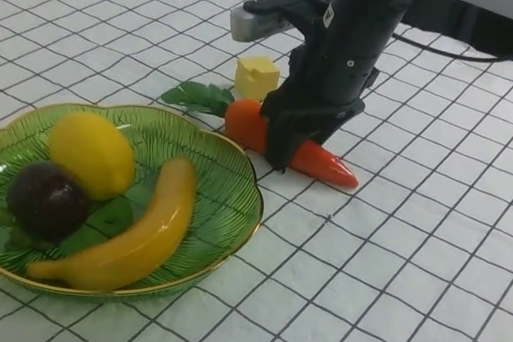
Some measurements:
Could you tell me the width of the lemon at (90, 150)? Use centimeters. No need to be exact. Roughly 5 centimeters
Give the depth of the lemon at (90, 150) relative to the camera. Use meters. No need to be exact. Roughly 0.62 meters
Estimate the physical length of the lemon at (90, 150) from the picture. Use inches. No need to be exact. Roughly 3 inches
